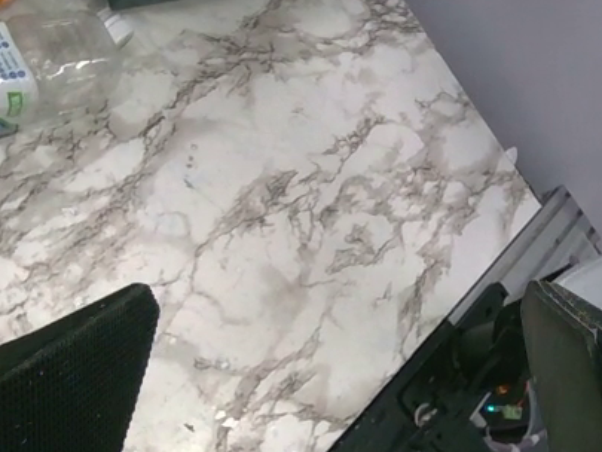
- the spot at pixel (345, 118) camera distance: 67.3 cm
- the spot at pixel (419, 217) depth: 68.3 cm
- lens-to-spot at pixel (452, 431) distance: 60.3 cm
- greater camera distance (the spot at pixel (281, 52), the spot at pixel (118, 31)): the spot at pixel (281, 52)
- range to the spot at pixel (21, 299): 46.3 cm
